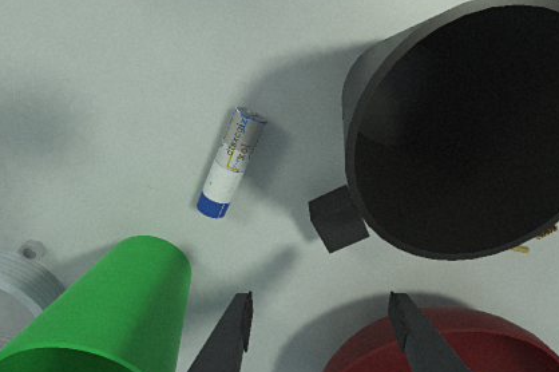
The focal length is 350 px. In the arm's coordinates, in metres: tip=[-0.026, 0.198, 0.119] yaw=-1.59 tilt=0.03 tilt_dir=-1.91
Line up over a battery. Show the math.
Battery: pixel (230, 162)
Spot straight below the gripper: (308, 210)
Gap right in the picture: about -0.045 m
Gap up in the picture: about 0.041 m
Picture right, in the arm's axes = (cos(yaw), sin(yaw)) = (cos(-1.59), sin(-1.59)) = (-0.019, -1.000)
Picture up, in the arm's axes = (-sin(yaw), cos(yaw)) = (1.000, -0.019)
Move = gap right * picture right + gap up * picture up = -0.045 * (-0.019, -1.000) + 0.041 * (1.000, -0.019) = (0.042, 0.044) m
Goal = tip + move = (-0.026, 0.198) + (0.042, 0.044) = (0.016, 0.242) m
Length of the move = sqrt(0.042^2 + 0.044^2) = 0.061 m
Lined up before the move (within 0.02 m)? 0.061 >= 0.02, so no
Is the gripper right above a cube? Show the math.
Cube: pixel (337, 220)
Spot straight below the gripper: (308, 210)
Gap right in the picture: about 0.015 m
Gap up in the picture: about 0.008 m (measured parallel to the ground, though from here the point appears below the landing spot)
Picture right, in the arm's axes = (cos(yaw), sin(yaw)) = (cos(-1.59), sin(-1.59)) = (-0.019, -1.000)
Picture up, in the arm's axes = (-sin(yaw), cos(yaw)) = (1.000, -0.019)
Move = gap right * picture right + gap up * picture up = 0.015 * (-0.019, -1.000) + 0.008 * (1.000, -0.019) = (0.008, -0.015) m
Goal = tip + move = (-0.026, 0.198) + (0.008, -0.015) = (-0.018, 0.183) m
Length of the move = sqrt(0.008^2 + (-0.015)^2) = 0.017 m
Lined up (within 0.02 m)? 0.017 < 0.02, so yes
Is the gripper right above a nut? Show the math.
Nut: pixel (28, 253)
Spot straight below the gripper: (308, 210)
Gap right in the picture: about -0.189 m
Gap up in the picture: about -0.028 m
Picture right, in the arm's axes = (cos(yaw), sin(yaw)) = (cos(-1.59), sin(-1.59)) = (-0.019, -1.000)
Picture up, in the arm's axes = (-sin(yaw), cos(yaw)) = (1.000, -0.019)
Move = gap right * picture right + gap up * picture up = -0.189 * (-0.019, -1.000) + (-0.028) * (1.000, -0.019) = (-0.024, 0.190) m
Goal = tip + move = (-0.026, 0.198) + (-0.024, 0.190) = (-0.050, 0.388) m
Length of the move = sqrt((-0.024)^2 + 0.190^2) = 0.192 m
Lined up (within 0.02 m)? 0.192 >= 0.02, so no
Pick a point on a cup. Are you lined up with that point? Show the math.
Cup: pixel (482, 123)
Spot straight below the gripper: (308, 210)
Gap right in the picture: about 0.079 m
Gap up in the picture: about 0.066 m
Picture right, in the arm's axes = (cos(yaw), sin(yaw)) = (cos(-1.59), sin(-1.59)) = (-0.019, -1.000)
Picture up, in the arm's axes = (-sin(yaw), cos(yaw)) = (1.000, -0.019)
Move = gap right * picture right + gap up * picture up = 0.079 * (-0.019, -1.000) + 0.066 * (1.000, -0.019) = (0.064, -0.080) m
Goal = tip + move = (-0.026, 0.198) + (0.064, -0.080) = (0.038, 0.118) m
Length of the move = sqrt(0.064^2 + (-0.080)^2) = 0.102 m
Lined up (within 0.02 m)? 0.102 >= 0.02, so no
